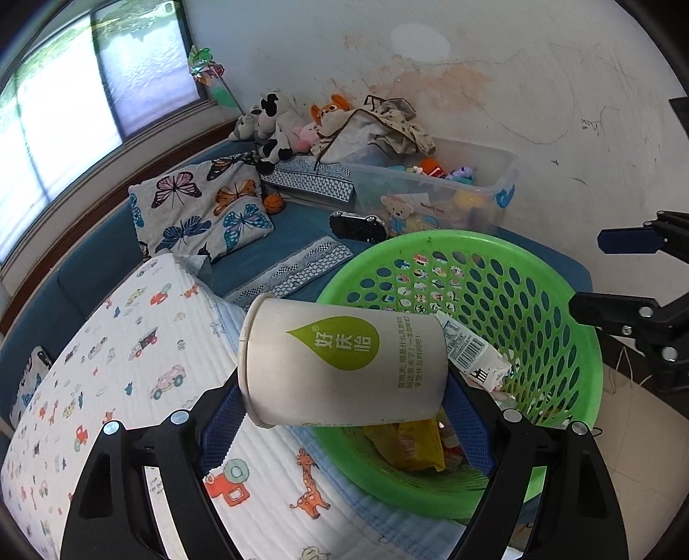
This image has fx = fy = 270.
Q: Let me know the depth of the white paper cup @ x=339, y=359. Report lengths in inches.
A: 3.8 inches.
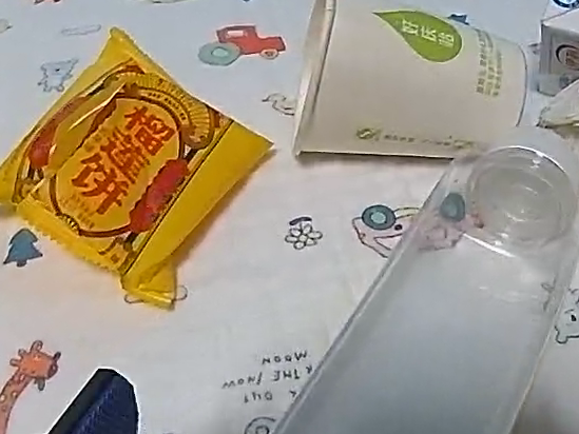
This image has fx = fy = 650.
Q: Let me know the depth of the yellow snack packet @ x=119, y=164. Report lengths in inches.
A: 8.4 inches.
